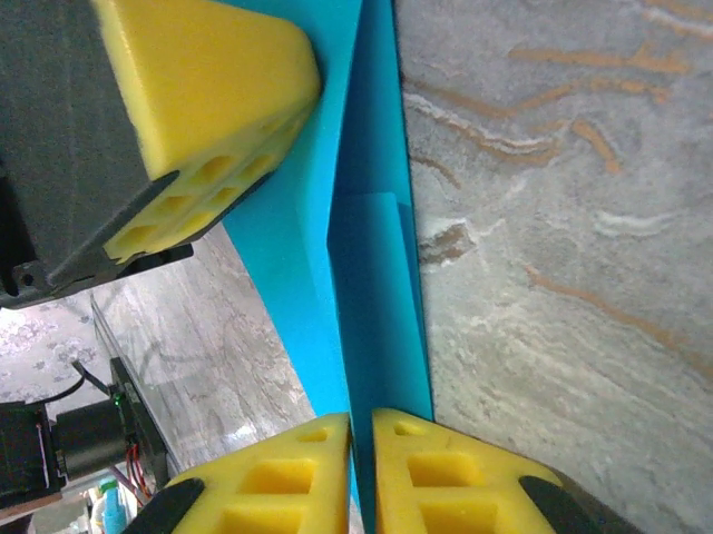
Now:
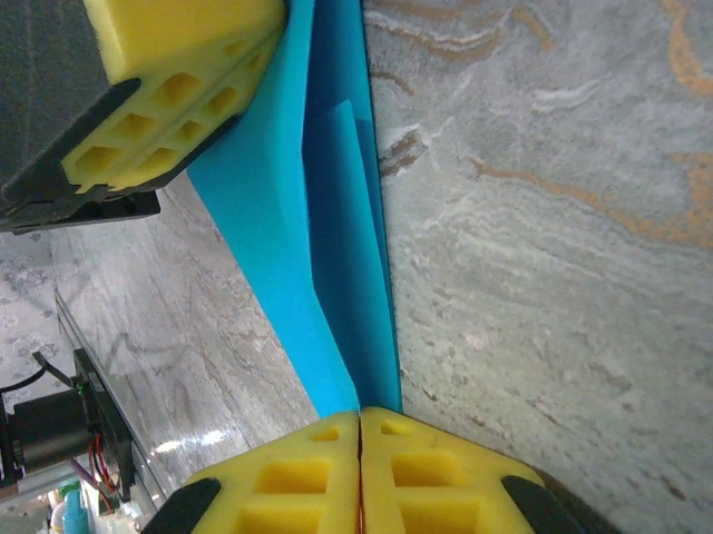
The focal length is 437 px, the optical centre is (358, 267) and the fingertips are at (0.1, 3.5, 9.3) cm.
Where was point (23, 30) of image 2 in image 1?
[66, 128]
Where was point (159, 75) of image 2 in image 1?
[197, 163]
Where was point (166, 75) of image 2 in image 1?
[203, 161]
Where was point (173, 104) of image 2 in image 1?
[208, 179]
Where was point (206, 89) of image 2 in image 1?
[241, 162]
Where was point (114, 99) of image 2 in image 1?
[153, 191]
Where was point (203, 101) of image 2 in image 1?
[237, 171]
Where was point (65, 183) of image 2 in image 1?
[106, 259]
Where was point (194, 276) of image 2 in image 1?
[227, 316]
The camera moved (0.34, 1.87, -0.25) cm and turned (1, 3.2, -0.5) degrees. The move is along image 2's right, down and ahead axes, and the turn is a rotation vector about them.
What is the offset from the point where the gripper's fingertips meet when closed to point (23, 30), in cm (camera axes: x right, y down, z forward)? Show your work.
Match in image 1: (66, 128)
Lens distortion: small
Corrected for the turn = (66, 128) rotated by (-1, -3.2, 0.5) degrees = (32, 128)
Parallax in y = 128 - 30 = 98 px
Pixels from centre = 128 - 267 = -139 px
Depth = (focal length * move down - pixels from centre * move ahead) / parallax = (437 * 1.87 - (-139) * (-0.25)) / 98 = (817.19 - 34.75) / 98 = 782.44 / 98 = 8.0 cm
Right of the camera = (x - centre x) * depth / focal length = (23 - 358) * 8.0 / 437 = -6.1 cm
Down from the camera = (y - centre y) * depth / focal length = (30 - 267) * 8.0 / 437 = -4.3 cm
From the fingertips = (right, down, depth) - fingertips = (-6.1, -4.3, 8.0) - (0.1, 3.5, 9.3) = (-6.2, -7.8, -1.3) cm
Is that point where the fingertips would close? no
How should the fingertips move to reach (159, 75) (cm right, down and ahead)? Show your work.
Match in image 1: (197, 163)
Lens distortion: small
Corrected for the turn = (197, 163) rotated by (-1, -3.2, 0.5) degrees = (170, 167)
Parallax in y = 167 - 75 = 92 px
Pixels from centre = 167 - 267 = -100 px
Depth = (focal length * move down - pixels from centre * move ahead) / parallax = (437 * 1.87 - (-100) * (-0.25)) / 92 = (817.19 - 25) / 92 = 792.19 / 92 = 8.6 cm
Right of the camera = (x - centre x) * depth / focal length = (159 - 358) * 8.6 / 437 = -3.9 cm
Down from the camera = (y - centre y) * depth / focal length = (75 - 267) * 8.6 / 437 = -3.8 cm
From the fingertips = (right, down, depth) - fingertips = (-3.9, -3.8, 8.6) - (0.1, 3.5, 9.3) = (-4.0, -7.3, -0.7) cm
Is that point where the fingertips would close? no
